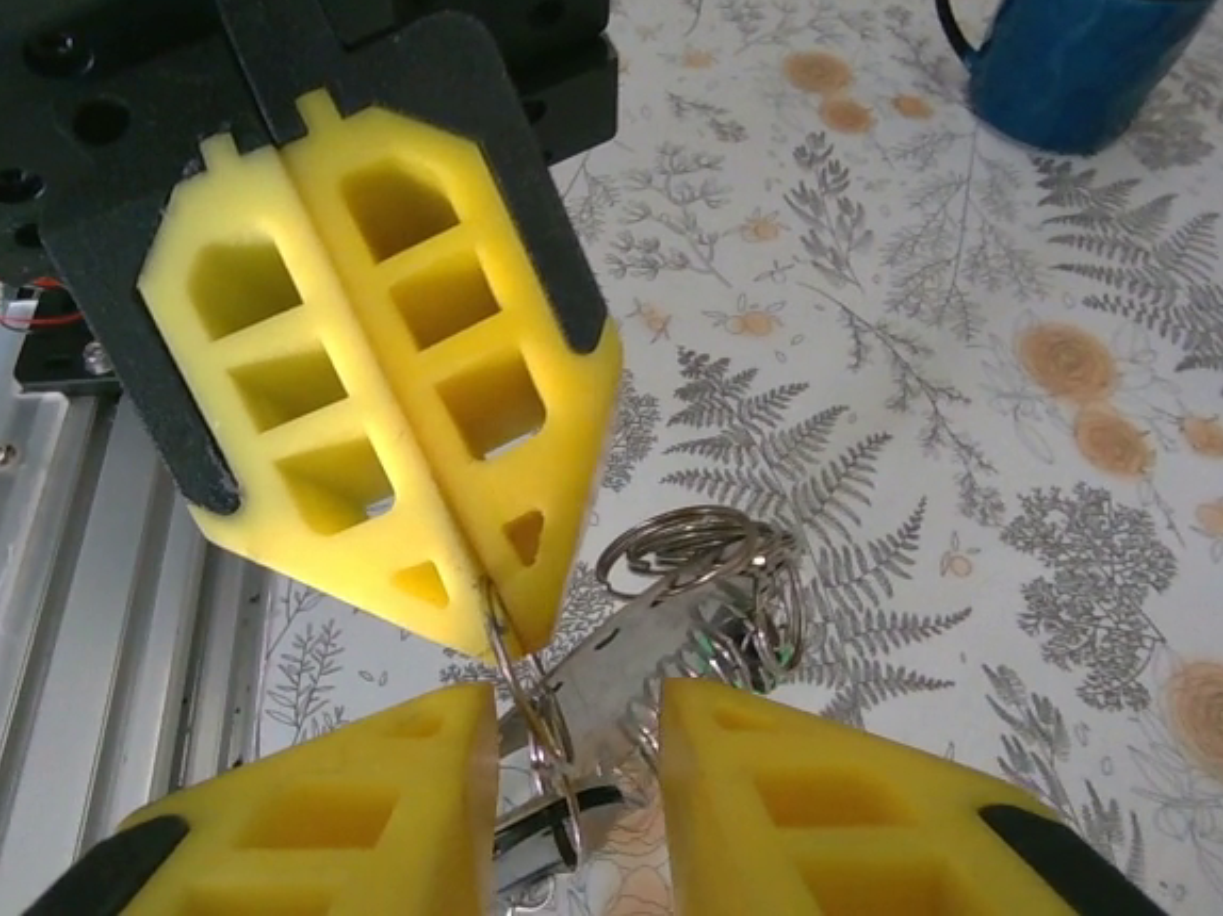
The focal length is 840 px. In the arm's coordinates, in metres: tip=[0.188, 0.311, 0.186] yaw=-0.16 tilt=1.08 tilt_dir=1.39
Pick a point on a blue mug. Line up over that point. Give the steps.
Blue mug: pixel (1096, 47)
Spot straight below the gripper: (554, 898)
Gap right in the picture ≈ 0.245 m
Gap up in the picture ≈ 0.322 m
Picture right, in the arm's axes = (cos(yaw), sin(yaw)) = (cos(-0.16), sin(-0.16)) = (0.987, -0.159)
Picture up, in the arm's axes = (-sin(yaw), cos(yaw)) = (0.159, 0.987)
Move = gap right × picture right + gap up × picture up = 0.245 × (0.987, -0.159) + 0.322 × (0.159, 0.987) = (0.293, 0.279) m
Target = tip + move = (0.188, 0.311) + (0.293, 0.279) = (0.481, 0.590) m
Length of the move = √(0.293² + 0.279²) = 0.405 m
Lined up to begin with (within 0.02 m)? 0.405 ≥ 0.02, so no
